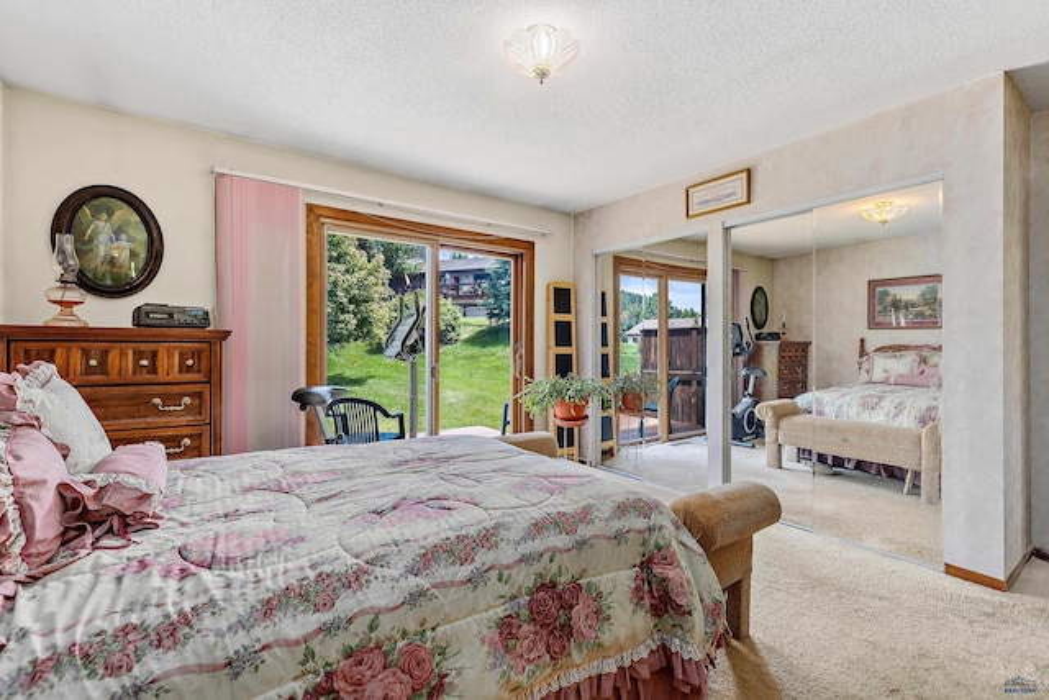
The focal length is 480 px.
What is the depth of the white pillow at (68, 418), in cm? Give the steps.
Edge pixels: (19, 365), (98, 462)
Actual span ≈ 36.7 cm
Apparent span = √((98 - 19)² + (462 - 365)²) = 125 px
Depth = focal length · actual span / apparent span = 480 · 36.7 / 125 = 140.9 cm
